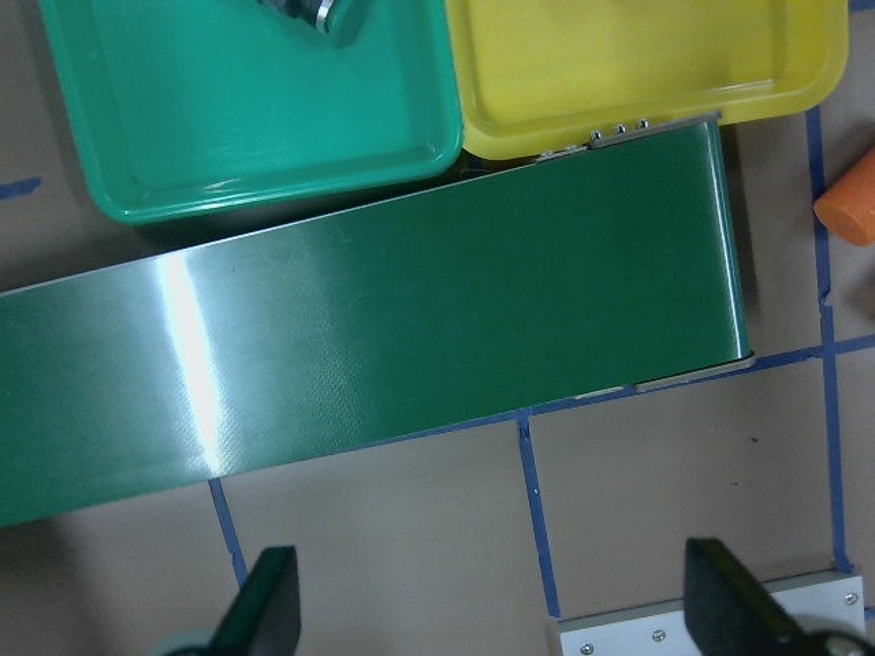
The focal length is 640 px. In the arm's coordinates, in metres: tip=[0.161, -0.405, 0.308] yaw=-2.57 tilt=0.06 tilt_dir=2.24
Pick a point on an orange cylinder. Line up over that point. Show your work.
Orange cylinder: pixel (845, 208)
Where the gripper would land: (457, 353)
Gap right in the image ≈ 0.262 m
Gap up in the image ≈ 0.087 m
Image right, in the arm's axes = (cos(yaw), sin(yaw)) = (cos(-2.57), sin(-2.57)) = (-0.841, -0.541)
Image up, in the arm's axes = (-sin(yaw), cos(yaw)) = (0.541, -0.841)
Move = gap right × image right + gap up × image up = 0.262 × (-0.841, -0.541) + 0.087 × (0.541, -0.841) = (-0.173, -0.215) m
New position = tip + move = (0.161, -0.405) + (-0.173, -0.215) = (-0.012, -0.620) m
Length of the move = √((-0.173)² + (-0.215)²) = 0.276 m
Lined up already (within 0.02 m)? 0.276 ≥ 0.02, so no
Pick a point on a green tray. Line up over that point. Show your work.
Green tray: pixel (208, 105)
Where the gripper would land: (457, 353)
Gap right in the image ≈ -0.166 m
Gap up in the image ≈ 0.164 m
Image right, in the arm's axes = (cos(yaw), sin(yaw)) = (cos(-2.57), sin(-2.57)) = (-0.841, -0.541)
Image up, in the arm's axes = (-sin(yaw), cos(yaw)) = (0.541, -0.841)
Move = gap right × image right + gap up × image up = -0.166 × (-0.841, -0.541) + 0.164 × (0.541, -0.841) = (0.228, -0.048) m
New position = tip + move = (0.161, -0.405) + (0.228, -0.048) = (0.389, -0.453) m
Length of the move = √(0.228² + (-0.048)²) = 0.233 m
Lined up already (within 0.02 m)? 0.233 ≥ 0.02, so no
